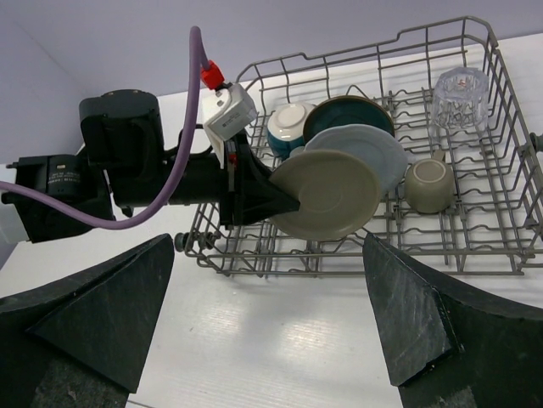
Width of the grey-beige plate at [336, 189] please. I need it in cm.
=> 10.9 centimeters.
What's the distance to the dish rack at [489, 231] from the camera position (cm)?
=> 43.2 centimeters.
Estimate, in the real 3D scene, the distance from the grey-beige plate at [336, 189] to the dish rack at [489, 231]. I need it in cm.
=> 21.1 centimeters.
